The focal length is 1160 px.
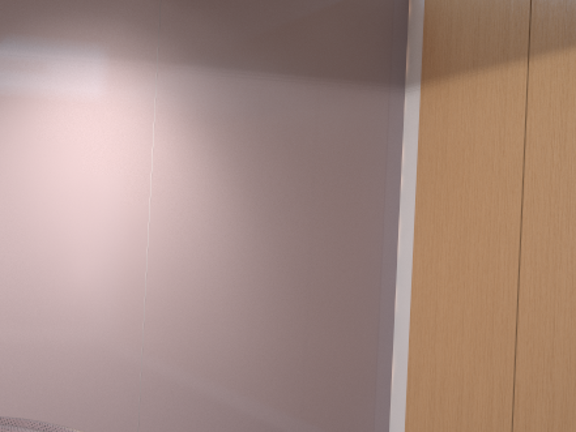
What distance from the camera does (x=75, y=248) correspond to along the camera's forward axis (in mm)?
6277

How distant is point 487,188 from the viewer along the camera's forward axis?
6146 mm

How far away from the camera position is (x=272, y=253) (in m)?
6.72

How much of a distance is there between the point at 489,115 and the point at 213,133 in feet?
5.01

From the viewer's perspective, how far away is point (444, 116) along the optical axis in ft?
21.6

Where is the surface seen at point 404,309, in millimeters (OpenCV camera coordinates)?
(679, 553, 6922)

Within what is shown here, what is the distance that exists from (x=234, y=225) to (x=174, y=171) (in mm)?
470

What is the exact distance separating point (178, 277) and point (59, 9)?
1625 millimetres

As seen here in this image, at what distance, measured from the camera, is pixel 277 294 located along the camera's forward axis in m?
6.73

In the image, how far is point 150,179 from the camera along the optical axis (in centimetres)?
644

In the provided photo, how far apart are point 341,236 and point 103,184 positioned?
1.47m

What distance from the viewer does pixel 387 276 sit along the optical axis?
23.0 feet

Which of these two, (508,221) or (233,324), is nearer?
(508,221)

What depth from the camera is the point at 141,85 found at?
21.1 feet

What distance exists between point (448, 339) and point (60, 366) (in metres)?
2.12

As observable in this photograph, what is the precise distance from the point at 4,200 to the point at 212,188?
3.89 feet

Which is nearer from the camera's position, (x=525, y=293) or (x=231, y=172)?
(x=525, y=293)

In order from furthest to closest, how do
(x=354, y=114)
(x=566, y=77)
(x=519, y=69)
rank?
(x=354, y=114)
(x=519, y=69)
(x=566, y=77)

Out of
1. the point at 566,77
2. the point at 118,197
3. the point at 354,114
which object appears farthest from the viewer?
the point at 354,114

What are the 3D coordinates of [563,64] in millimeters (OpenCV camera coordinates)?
(1294, -716, 5601)

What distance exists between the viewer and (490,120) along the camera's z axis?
20.2ft

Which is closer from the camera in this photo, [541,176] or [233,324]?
[541,176]

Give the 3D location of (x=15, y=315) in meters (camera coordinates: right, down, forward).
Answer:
(-1.47, 0.54, 6.15)
